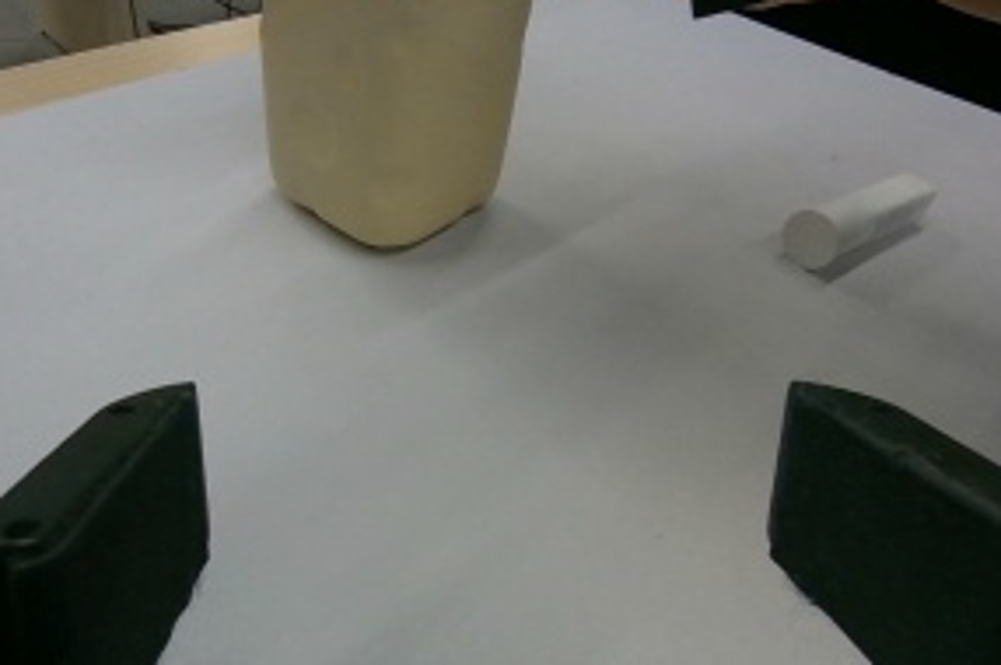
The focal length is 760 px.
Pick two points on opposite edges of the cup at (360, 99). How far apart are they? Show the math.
True size ≈ 9.7 cm
Opposite edges: (267, 99), (512, 99)
Size in the image = 512 - 267 = 245 px
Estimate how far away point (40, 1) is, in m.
1.86
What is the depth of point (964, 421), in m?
0.28
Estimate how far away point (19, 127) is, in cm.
36.4
